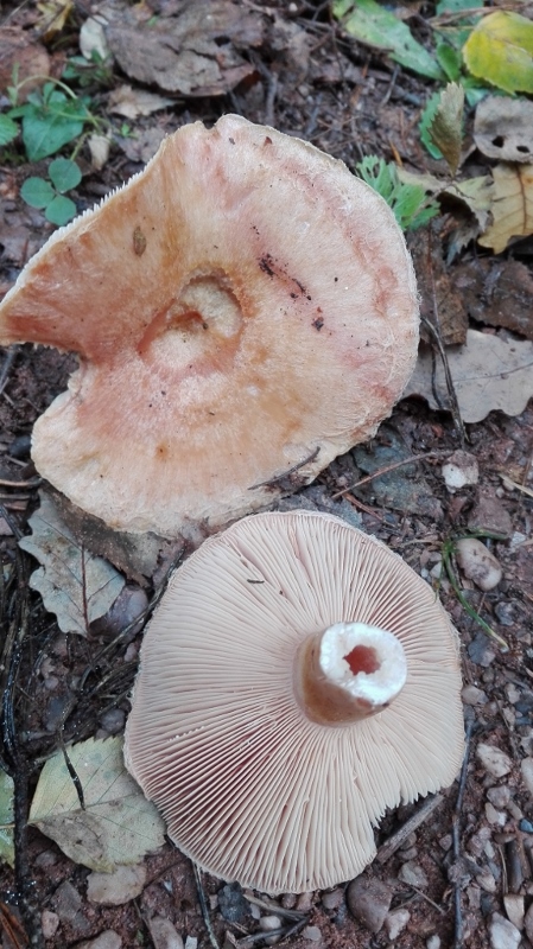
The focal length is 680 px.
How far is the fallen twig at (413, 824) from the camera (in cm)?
26.7
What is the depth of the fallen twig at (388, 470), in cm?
28.0
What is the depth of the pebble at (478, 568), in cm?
29.1
